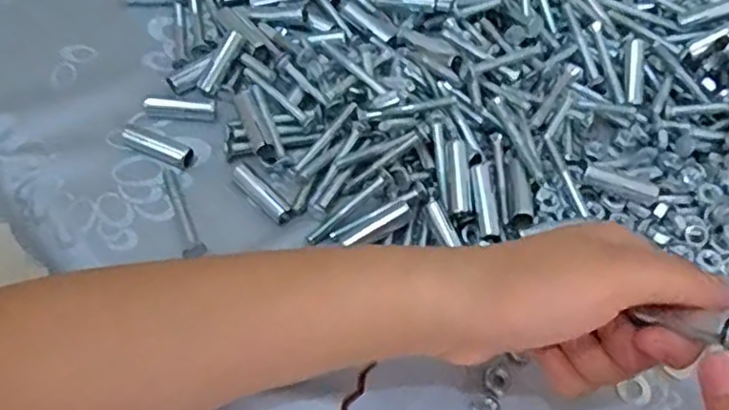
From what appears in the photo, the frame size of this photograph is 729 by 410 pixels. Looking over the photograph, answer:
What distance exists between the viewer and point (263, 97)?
0.388 m

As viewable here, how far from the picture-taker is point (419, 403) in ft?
1.006

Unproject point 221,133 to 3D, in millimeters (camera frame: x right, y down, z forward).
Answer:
(-82, -41, 378)

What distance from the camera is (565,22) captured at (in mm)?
433

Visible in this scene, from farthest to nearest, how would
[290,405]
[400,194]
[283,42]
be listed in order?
1. [283,42]
2. [400,194]
3. [290,405]

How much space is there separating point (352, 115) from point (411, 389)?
0.498 ft

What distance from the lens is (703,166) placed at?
38.1 centimetres

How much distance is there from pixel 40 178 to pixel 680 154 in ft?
1.170

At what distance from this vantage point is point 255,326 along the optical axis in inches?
10.13

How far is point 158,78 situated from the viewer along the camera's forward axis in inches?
15.30

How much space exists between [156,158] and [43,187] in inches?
2.32

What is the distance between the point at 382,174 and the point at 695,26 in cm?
22.3

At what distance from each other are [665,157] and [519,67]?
0.328ft

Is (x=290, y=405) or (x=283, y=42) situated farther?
(x=283, y=42)

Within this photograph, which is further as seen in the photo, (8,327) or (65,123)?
(65,123)

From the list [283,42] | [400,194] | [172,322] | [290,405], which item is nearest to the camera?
[172,322]

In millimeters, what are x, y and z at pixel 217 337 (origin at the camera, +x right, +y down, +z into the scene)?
(-58, 52, 258)

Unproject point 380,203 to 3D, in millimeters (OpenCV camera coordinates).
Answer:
(8, -1, 352)

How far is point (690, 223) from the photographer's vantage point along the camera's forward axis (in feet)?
1.181

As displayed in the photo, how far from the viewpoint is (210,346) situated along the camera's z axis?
0.258 meters

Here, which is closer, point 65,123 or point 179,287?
point 179,287

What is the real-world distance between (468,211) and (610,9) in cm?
18.7

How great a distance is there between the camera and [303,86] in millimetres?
392
